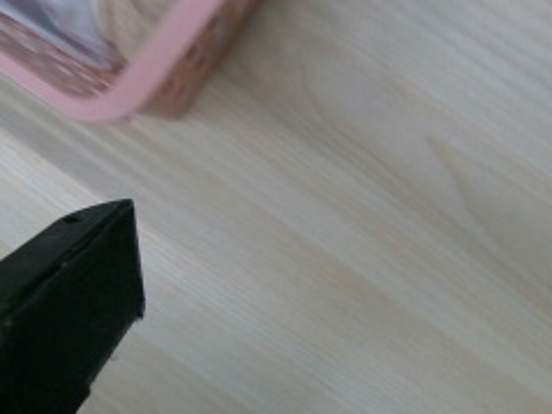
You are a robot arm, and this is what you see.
What's the as-the-crow-flies distance from the point at <400, 380> to the point at <12, 176> (mm)? Use a full sentence.
Answer:
The estimated distance from the point at <12, 176> to the point at <400, 380> is 203 millimeters.
Between the point at <227, 345> and the point at <49, 112>, how far is it (mm)? Use a full sentence.
Answer:
Between the point at <49, 112> and the point at <227, 345>, the distance is 135 millimeters.
How distant is the point at <317, 174> from the point at <426, 285> (mm)? Use a full sentence.
Answer:
The straight-line distance between the point at <426, 285> and the point at <317, 174> is 72 millimeters.
Find the depth of the point at <317, 174>. Answer in mm. Use a full sentence.
Answer:
The z-distance from the camera to the point at <317, 174> is 230 millimeters.
Tell me how far into the scene the point at <49, 112> sits, measured from the camera. Answer in mm. Use a full sentence.
Answer:
In camera coordinates, the point at <49, 112> has a depth of 242 millimeters.
How far is the point at <227, 345> from where the picture was taken (mm)? Use a full sentence.
Answer:
Along the camera's viewing axis, the point at <227, 345> is 239 millimeters out.
